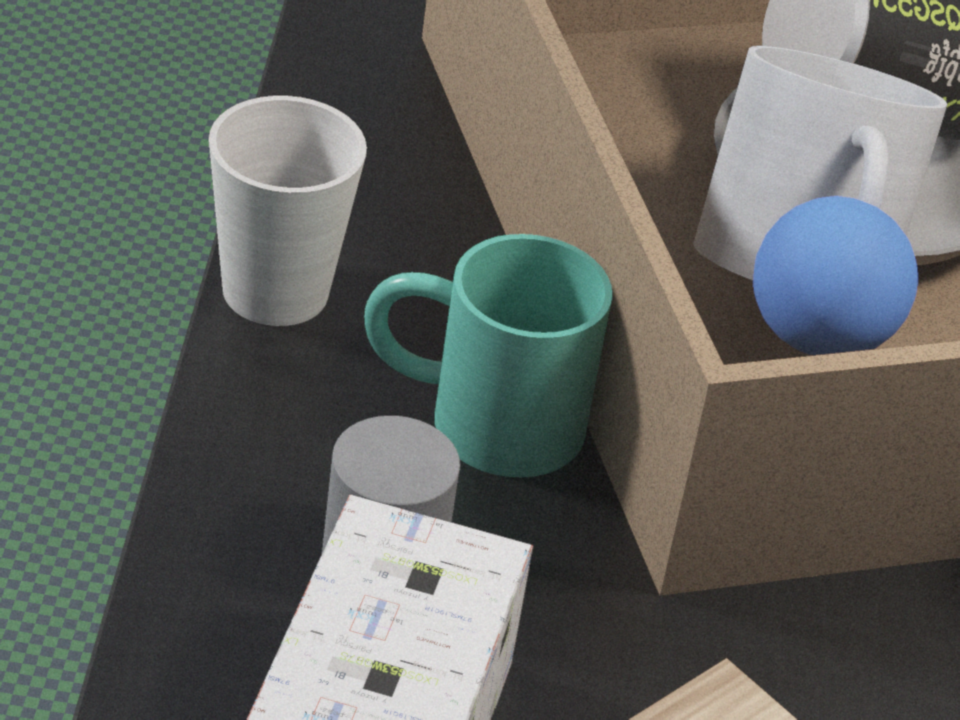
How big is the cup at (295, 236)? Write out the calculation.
Real size ≈ 10.2 cm
Edge pixels: (283, 96), (303, 321)
Size in the image = √((303 - 283)² + (321 - 96)²) = 226 px
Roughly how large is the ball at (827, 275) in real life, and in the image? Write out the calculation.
Real size ≈ 6.6 cm
Edge pixels: (753, 283), (916, 266)
Size in the image = √((916 - 753)² + (283 - 266)²) = 164 px
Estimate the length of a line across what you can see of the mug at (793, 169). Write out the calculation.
Real size ≈ 8.9 cm
Edge pixels: (721, 148), (915, 204)
Size in the image = √((915 - 721)² + (204 - 148)²) = 202 px
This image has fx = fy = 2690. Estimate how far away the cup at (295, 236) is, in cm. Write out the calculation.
Distance = focal length · real size / size in the image = 2690 · 10.2 / 226 = 121.4 cm
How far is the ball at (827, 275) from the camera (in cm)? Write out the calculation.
Distance = focal length · real size / size in the image = 2690 · 6.6 / 164 = 108.3 cm
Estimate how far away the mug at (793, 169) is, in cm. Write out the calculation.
Distance = focal length · real size / size in the image = 2690 · 8.9 / 202 = 118.5 cm
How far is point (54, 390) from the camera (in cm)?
238.4
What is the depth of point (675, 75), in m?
1.395
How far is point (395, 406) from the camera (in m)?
1.188
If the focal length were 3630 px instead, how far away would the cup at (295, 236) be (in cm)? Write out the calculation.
Distance = focal length · real size / size in the image = 3630 · 10.2 / 226 = 163.8 cm
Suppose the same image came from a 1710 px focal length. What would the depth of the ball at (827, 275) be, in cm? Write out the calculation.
Distance = focal length · real size / size in the image = 1710 · 6.6 / 164 = 68.8 cm
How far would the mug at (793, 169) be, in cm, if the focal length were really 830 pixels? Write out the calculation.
Distance = focal length · real size / size in the image = 830 · 8.9 / 202 = 36.6 cm
